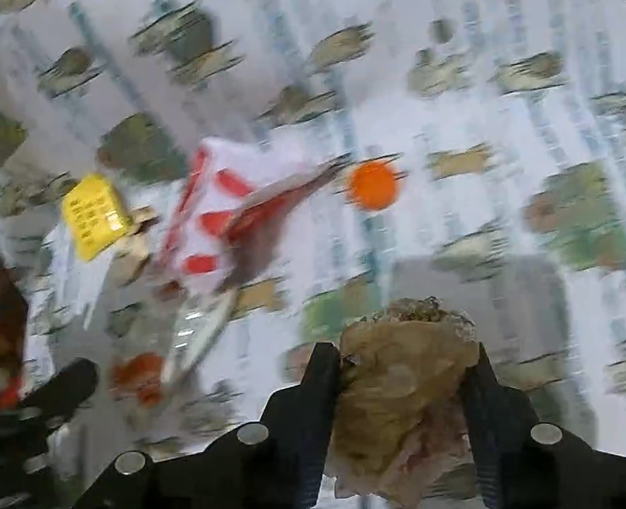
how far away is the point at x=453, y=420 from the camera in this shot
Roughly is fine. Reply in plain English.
I'd say 10 cm.
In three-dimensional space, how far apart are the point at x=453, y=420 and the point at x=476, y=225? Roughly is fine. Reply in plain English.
15 cm
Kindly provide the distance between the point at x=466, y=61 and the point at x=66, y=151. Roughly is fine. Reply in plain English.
Roughly 30 cm.
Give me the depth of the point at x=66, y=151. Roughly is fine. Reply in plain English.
It's roughly 27 cm from the lens.
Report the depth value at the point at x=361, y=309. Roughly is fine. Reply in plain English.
Roughly 23 cm.
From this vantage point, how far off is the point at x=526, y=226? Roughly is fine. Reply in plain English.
22 cm or so.
